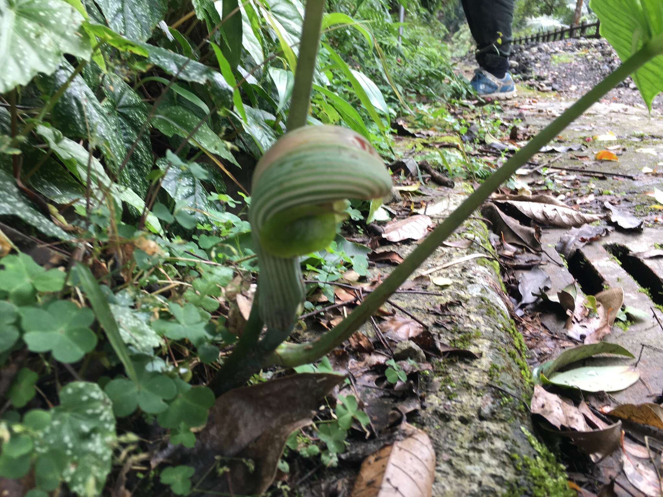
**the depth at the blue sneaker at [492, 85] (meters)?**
3.412 m

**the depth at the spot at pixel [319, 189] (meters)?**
0.604 m

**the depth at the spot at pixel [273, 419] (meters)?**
0.735 m

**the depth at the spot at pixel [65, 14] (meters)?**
0.776 m

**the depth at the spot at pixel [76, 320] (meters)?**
0.657 m

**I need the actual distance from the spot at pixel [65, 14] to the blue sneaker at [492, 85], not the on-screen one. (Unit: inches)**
115.7 in

